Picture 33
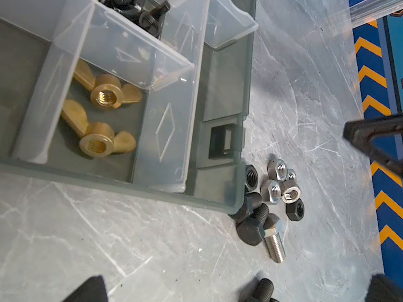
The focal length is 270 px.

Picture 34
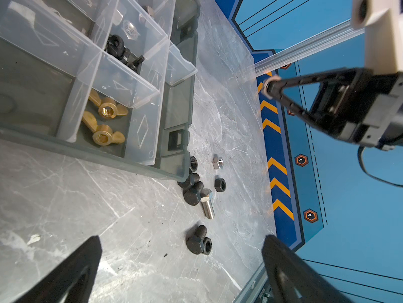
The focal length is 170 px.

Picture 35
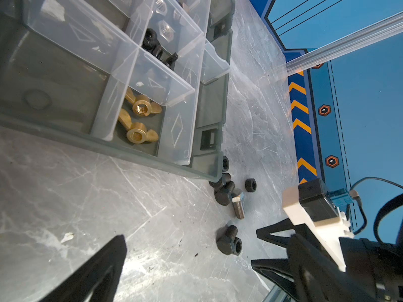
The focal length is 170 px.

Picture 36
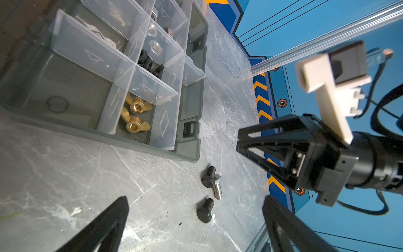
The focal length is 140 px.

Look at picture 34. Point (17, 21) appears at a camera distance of 4.0 in.
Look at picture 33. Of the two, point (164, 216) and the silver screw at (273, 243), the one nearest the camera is point (164, 216).
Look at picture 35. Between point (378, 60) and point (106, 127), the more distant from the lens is point (378, 60).
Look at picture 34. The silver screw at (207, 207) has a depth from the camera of 11.9 in.
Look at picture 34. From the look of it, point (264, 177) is 25.7 in from the camera.
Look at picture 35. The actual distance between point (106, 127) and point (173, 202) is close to 4.7 in.
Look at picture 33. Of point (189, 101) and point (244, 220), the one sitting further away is point (244, 220).
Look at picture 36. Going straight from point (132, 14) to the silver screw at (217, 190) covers 12.6 in.
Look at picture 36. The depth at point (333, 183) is 5.6 in.
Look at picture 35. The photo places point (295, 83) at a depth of 29.4 in.
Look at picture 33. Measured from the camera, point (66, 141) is 6.8 in away.
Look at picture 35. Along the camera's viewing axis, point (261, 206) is 15.2 in out.
